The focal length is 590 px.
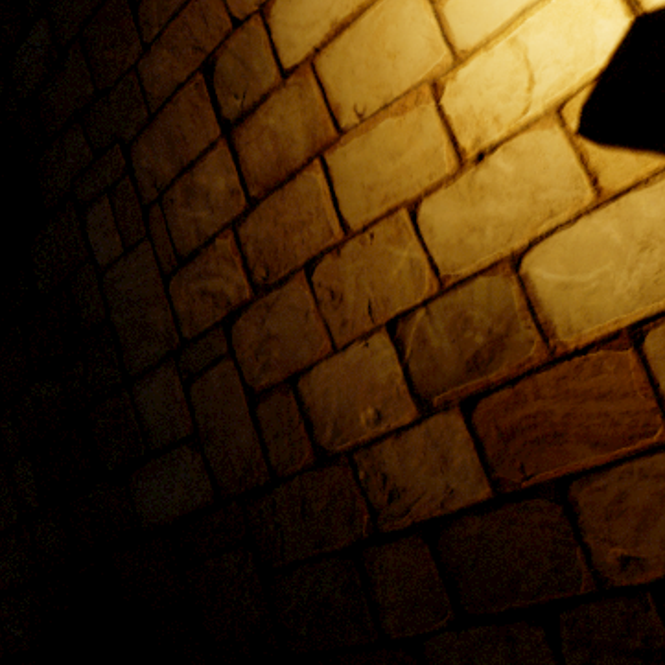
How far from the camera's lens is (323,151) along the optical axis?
2.20 meters

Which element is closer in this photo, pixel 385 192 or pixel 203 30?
pixel 385 192

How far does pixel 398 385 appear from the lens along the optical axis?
6.39 feet

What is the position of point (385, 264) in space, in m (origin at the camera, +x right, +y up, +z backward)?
(0.17, 0.21, -2.02)

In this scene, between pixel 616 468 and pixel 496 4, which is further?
pixel 496 4

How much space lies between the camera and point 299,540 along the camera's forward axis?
2.08 meters

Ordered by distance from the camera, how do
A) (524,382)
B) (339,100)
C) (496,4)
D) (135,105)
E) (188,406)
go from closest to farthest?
(524,382) → (496,4) → (339,100) → (188,406) → (135,105)

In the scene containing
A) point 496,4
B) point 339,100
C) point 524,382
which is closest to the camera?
point 524,382

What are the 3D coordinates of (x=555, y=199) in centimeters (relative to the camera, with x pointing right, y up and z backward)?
(62, 36, -177)

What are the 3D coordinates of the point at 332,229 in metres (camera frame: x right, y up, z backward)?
(-0.01, 0.34, -2.14)

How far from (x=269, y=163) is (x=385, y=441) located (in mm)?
1132

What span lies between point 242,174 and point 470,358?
1.17 metres

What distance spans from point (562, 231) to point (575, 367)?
38cm

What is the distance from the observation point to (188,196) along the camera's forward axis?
8.30ft

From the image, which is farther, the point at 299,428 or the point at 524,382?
the point at 299,428

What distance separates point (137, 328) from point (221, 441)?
2.29 ft

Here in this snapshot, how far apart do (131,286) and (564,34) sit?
6.11 feet

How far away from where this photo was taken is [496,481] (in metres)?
1.75

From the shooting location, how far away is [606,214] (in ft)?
5.58

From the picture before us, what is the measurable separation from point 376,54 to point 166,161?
1.00 meters

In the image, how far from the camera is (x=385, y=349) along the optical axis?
6.52ft

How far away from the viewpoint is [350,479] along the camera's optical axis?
1994 millimetres

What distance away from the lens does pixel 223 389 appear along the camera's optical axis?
2.32m
